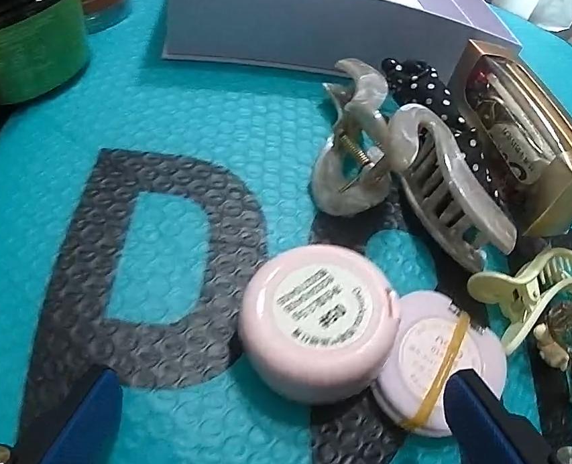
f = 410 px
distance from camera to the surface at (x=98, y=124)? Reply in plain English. 0.181 m from the camera.
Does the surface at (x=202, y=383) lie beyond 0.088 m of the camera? yes
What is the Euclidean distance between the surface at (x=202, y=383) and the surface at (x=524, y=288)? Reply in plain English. I'd say 0.132 m.
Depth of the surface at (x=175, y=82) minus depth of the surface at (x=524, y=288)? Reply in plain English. The surface at (x=175, y=82) is 0.057 m farther back.
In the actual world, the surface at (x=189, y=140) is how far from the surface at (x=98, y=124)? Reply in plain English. About 0.048 m.
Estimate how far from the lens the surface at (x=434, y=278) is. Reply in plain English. 0.168 m from the camera.
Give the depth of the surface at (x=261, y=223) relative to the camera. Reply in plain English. The depth is 0.166 m.
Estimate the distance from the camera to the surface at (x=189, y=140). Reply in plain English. Its depth is about 0.185 m.
